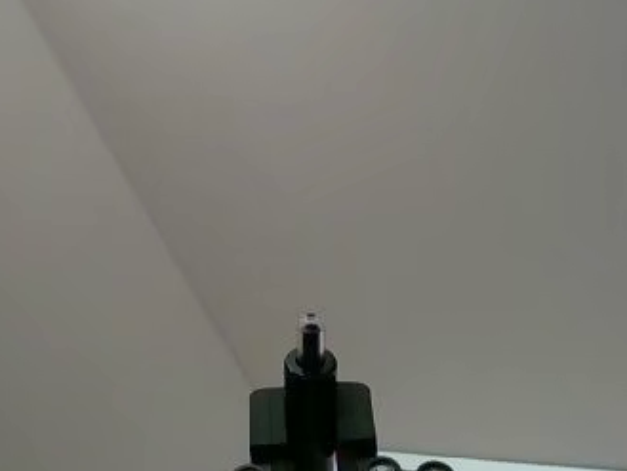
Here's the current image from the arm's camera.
what is distance of the surface at <559, 98> to the camera
(in cm) Reply in plain English.
=> The surface at <559, 98> is at a depth of 47.3 centimetres.
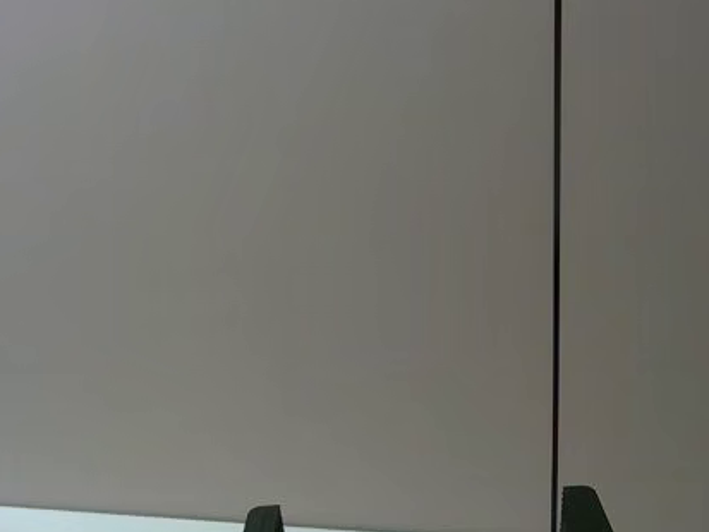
what is distance of the surface at <606, 268> to the camera
(in cm) Reply in plain English.
=> The surface at <606, 268> is at a depth of 43.9 centimetres.
